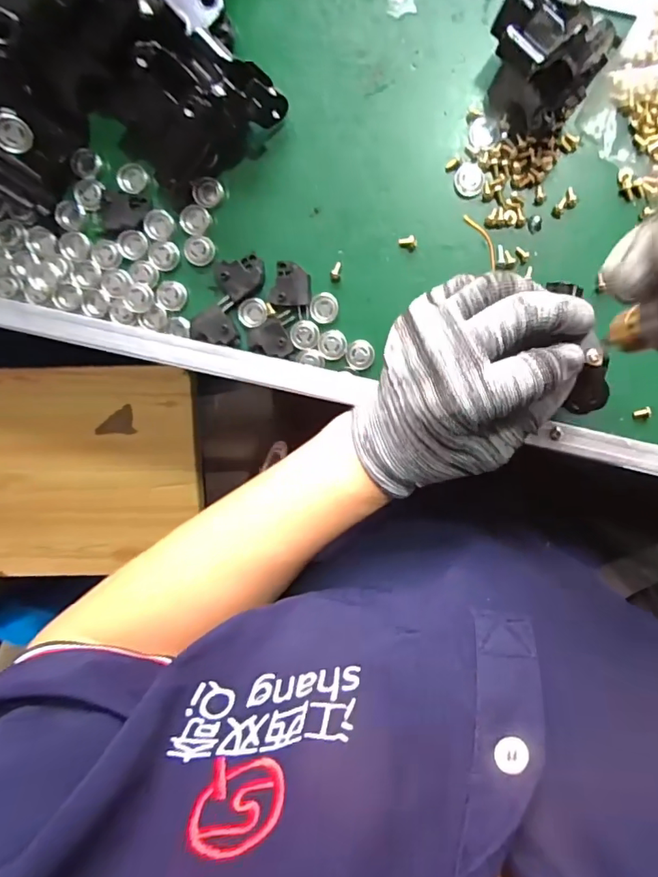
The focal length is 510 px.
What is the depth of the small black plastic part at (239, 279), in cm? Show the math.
Endpoints: (239, 259), (239, 303)
True size ≈ 2.7 cm
Size in the image = 303 - 259 = 44 px
Distance = focal length · true size / size in the image = 510 · 2.7 / 44 = 31.3 cm
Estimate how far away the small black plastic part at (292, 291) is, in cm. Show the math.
Endpoints: (285, 261), (285, 322)
True size ≈ 3.8 cm
Size in the image = 322 - 261 = 61 px
Distance = focal length · true size / size in the image = 510 · 3.8 / 61 = 31.8 cm
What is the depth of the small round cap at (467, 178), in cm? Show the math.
Endpoints: (468, 161), (468, 199)
True size ≈ 2.3 cm
Size in the image = 199 - 161 = 38 px
Distance = focal length · true size / size in the image = 510 · 2.3 / 38 = 30.9 cm
